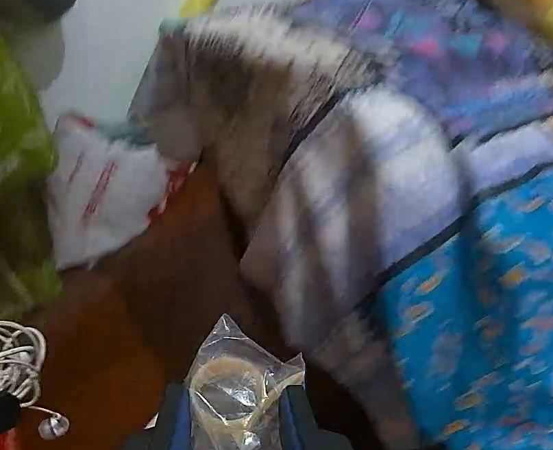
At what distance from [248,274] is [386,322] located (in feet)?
0.479

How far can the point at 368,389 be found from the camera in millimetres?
302

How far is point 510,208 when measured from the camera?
238mm

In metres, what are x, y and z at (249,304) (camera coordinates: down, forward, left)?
(0.144, 0.756, 0.048)

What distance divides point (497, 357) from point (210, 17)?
0.425 meters

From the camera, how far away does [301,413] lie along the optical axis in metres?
0.098

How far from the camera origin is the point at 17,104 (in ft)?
1.606

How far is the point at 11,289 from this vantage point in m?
0.710

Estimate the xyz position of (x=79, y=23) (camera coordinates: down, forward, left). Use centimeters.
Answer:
(-49.0, 83.3, 43.4)

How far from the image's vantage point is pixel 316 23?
36.1 centimetres

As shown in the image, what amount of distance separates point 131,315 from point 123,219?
0.684 feet

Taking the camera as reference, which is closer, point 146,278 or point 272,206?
point 272,206

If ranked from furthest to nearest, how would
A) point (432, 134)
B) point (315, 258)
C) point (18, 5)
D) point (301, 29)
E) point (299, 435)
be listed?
point (18, 5) > point (301, 29) > point (315, 258) > point (432, 134) > point (299, 435)

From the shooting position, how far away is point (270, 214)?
0.324 metres

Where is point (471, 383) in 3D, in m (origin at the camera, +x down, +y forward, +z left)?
(0.090, 0.224, -0.121)

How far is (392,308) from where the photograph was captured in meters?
0.258

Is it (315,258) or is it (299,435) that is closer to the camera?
(299,435)

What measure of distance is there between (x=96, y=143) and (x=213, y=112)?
1.470ft

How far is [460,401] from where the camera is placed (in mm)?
225

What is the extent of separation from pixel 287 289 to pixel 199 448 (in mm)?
219

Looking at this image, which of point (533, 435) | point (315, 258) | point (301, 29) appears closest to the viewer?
point (533, 435)

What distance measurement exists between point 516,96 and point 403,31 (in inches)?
4.47

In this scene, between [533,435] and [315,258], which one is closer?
[533,435]
